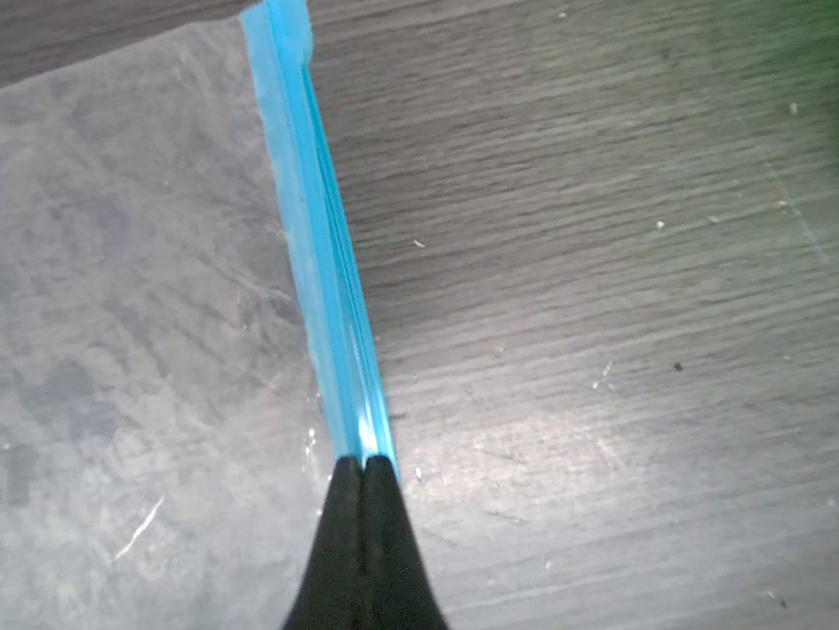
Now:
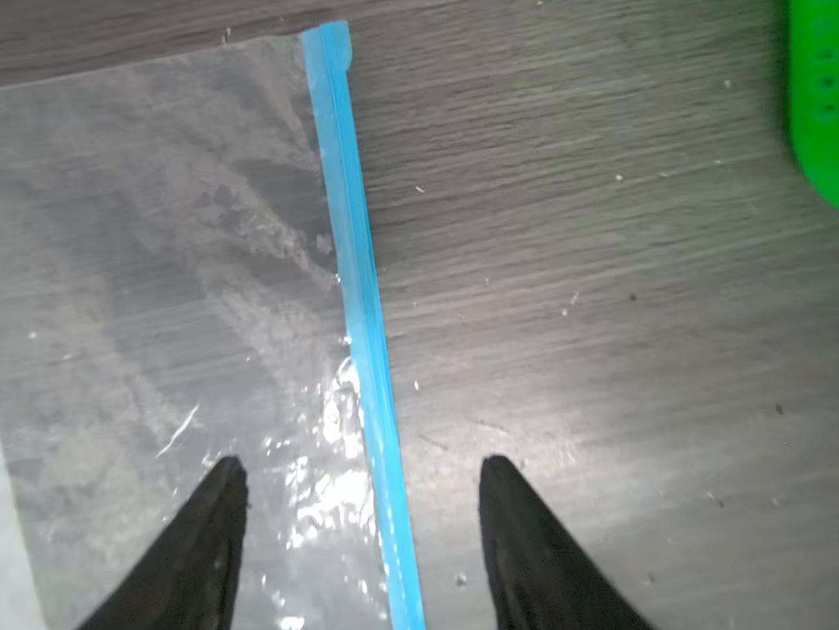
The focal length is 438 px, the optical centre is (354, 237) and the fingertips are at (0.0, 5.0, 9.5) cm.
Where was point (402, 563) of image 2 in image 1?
out of view
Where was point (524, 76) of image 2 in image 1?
[544, 105]
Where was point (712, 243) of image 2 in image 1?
[774, 300]
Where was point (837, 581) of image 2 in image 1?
out of view
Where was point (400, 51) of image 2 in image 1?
[392, 79]
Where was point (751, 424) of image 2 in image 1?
[820, 511]
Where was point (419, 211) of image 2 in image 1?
[418, 269]
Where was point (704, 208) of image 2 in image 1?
[765, 259]
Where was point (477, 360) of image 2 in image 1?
[492, 442]
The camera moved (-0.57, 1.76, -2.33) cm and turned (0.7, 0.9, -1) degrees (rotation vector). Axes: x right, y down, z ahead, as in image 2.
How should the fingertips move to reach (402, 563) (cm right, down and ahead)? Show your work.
Match in image 1: out of view, so can't triangulate
Depth ≈ 14.7 cm
Right of the camera ≈ 1.6 cm
Down from the camera ≈ 10.3 cm
Offset = (right, down, depth) − fingertips = (1.6, 10.3, 14.7) − (0.0, 5.0, 9.5) = (1.6, 5.3, 5.2) cm
Between the fingers? no
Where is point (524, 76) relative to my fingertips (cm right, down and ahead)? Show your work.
Match in image 1: (544, 105)
Lens distortion: small, but non-square pixels can throw off triangulation
Depth ≈ 13.6 cm
Right of the camera ≈ 5.3 cm
Down from the camera ≈ -4.7 cm
Offset = (right, down, depth) − fingertips = (5.3, -4.7, 13.6) − (0.0, 5.0, 9.5) = (5.3, -9.7, 4.1) cm
Between the fingers? no
